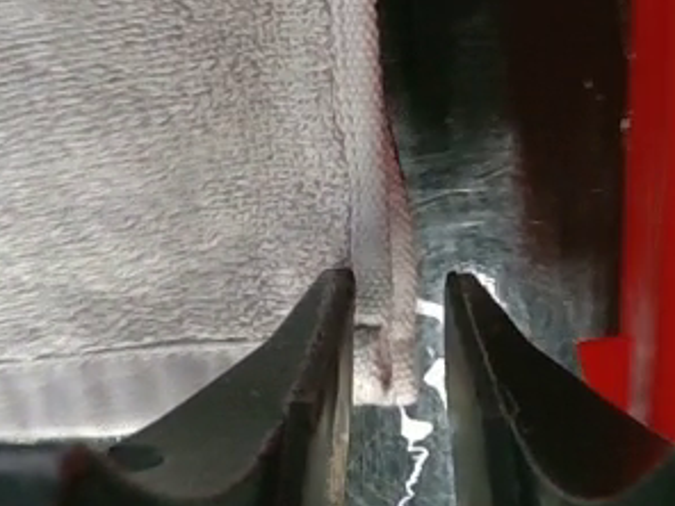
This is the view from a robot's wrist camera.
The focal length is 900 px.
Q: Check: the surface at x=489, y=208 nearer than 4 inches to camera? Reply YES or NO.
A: NO
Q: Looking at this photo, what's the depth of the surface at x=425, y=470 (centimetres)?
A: 21.3 centimetres
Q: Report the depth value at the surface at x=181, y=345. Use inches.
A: 7.0 inches
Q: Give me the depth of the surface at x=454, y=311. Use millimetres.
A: 139 millimetres
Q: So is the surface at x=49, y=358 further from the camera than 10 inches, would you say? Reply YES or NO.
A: NO
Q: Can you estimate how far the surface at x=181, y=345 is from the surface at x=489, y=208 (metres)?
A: 0.065 metres
